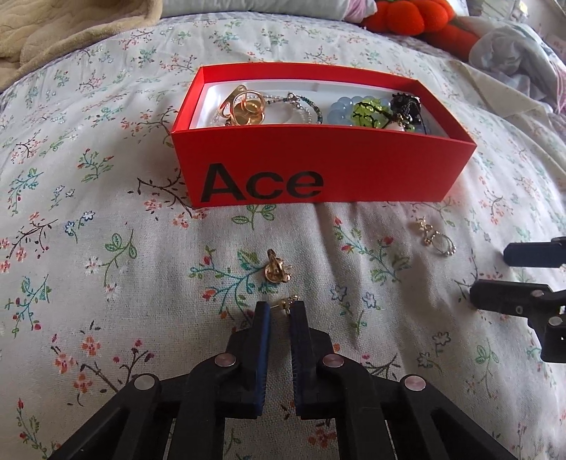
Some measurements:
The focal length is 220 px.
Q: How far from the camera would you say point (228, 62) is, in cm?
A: Approximately 31.8cm.
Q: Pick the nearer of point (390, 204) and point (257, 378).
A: Point (257, 378).
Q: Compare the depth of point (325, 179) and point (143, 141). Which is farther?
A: Point (143, 141).
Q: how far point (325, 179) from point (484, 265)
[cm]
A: Approximately 12.6cm.
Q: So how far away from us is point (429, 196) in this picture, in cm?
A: Approximately 16.3cm.
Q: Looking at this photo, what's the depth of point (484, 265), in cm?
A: Approximately 13.9cm.
